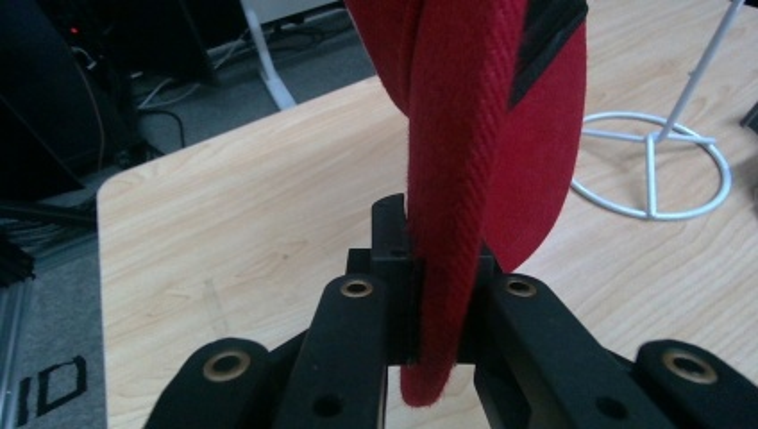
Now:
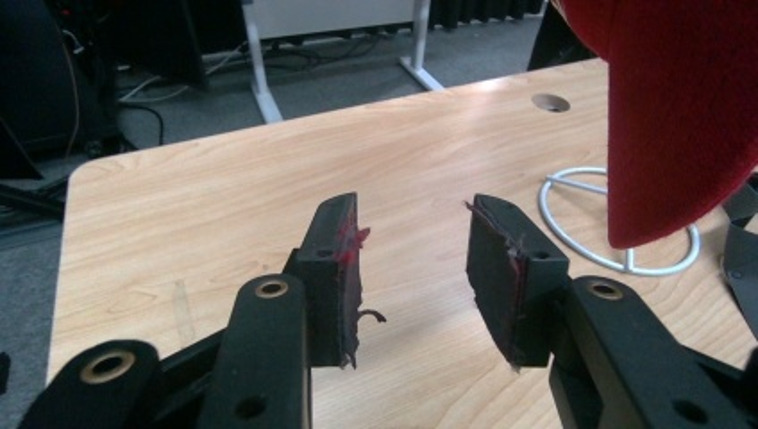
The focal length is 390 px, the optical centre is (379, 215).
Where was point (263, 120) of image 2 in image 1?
[276, 107]
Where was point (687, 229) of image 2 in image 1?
[716, 163]
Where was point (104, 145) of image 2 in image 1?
[132, 154]
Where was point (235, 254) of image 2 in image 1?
[256, 248]
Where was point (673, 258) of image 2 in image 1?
[702, 196]
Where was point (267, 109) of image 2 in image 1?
[278, 95]
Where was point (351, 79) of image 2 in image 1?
[357, 50]
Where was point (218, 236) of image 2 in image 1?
[239, 233]
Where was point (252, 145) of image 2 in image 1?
[260, 138]
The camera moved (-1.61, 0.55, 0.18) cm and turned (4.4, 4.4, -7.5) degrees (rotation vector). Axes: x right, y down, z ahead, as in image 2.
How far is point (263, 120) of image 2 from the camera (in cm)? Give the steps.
Match in image 1: (276, 107)
Lens distortion: small
Without the rotation = (276, 107) rotated by (-4.4, -4.4, 7.5) degrees = (259, 122)
Disparity in x = 259 - 263 = -4 px, too small to triangulate
Estimated depth ≈ 154.1 cm
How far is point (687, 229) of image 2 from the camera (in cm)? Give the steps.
Match in image 1: (716, 163)
Lens distortion: small
Without the rotation = (716, 163) rotated by (-4.4, -4.4, 7.5) degrees = (668, 235)
Disparity in x = 668 - 687 = -19 px
Pixels from centre = 668 - 379 = 289 px
Depth = (focal length * move right - pixels from centre * move ahead) / disparity = (390 * (-1.61) - 289 * 0.18) / (-19) = (-627.9 - 52.02) / (-19) = -679.92 / (-19) = 35.8 cm
